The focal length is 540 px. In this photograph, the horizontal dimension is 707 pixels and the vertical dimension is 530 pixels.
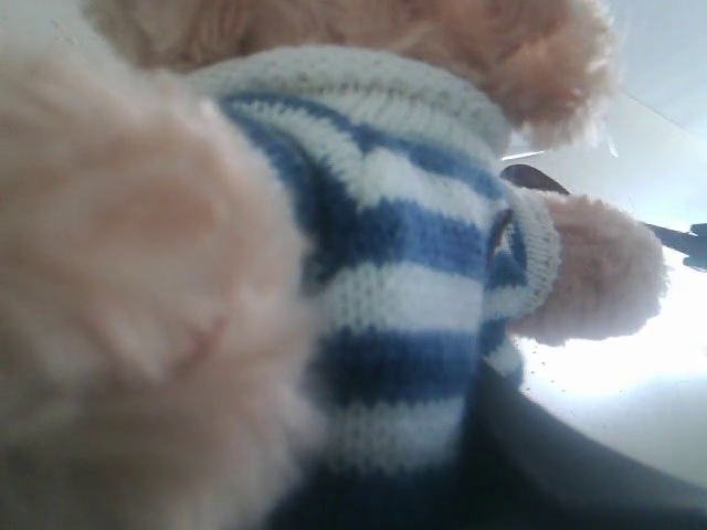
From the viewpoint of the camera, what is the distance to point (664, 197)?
1017mm

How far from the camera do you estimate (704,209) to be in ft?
3.935

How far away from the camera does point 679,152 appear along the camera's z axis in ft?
4.294

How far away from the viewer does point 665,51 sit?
107.2 cm
